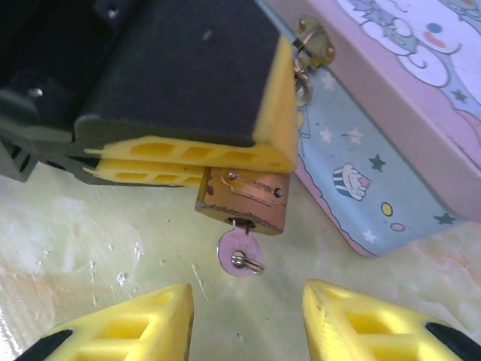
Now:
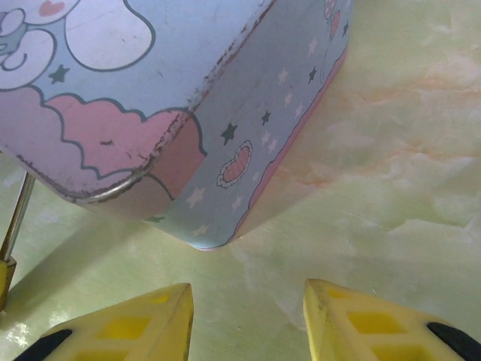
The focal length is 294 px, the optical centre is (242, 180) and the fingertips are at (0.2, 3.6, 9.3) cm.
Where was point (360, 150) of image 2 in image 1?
[432, 240]
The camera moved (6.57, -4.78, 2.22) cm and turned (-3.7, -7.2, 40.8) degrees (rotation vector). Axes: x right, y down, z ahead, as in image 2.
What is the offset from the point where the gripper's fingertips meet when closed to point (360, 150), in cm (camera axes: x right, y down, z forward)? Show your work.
Same point in image 1: (432, 240)
Lens distortion: small
Corrected for the turn = (432, 240) rotated by (3.7, 7.2, -40.8) degrees = (473, 61)
Parallax in x = 473 - 360 = 113 px
Pixels from centre = 473 - 242 = 231 px
Depth = (focal length * move right - pixels from centre * move ahead) / parallax = (294 * 6.57 - 231 * 2.22) / 113 = (1931.58 - 512.82) / 113 = 1418.76 / 113 = 12.6 cm
Right of the camera = (x - centre x) * depth / focal length = (360 - 242) * 12.6 / 294 = 5.1 cm
Down from the camera = (y - centre y) * depth / focal length = (150 - 180) * 12.6 / 294 = -1.3 cm
From the fingertips = (right, down, depth) - fingertips = (5.1, -1.3, 12.6) - (0.2, 3.6, 9.3) = (4.9, -4.9, 3.3) cm
Between the fingers? no
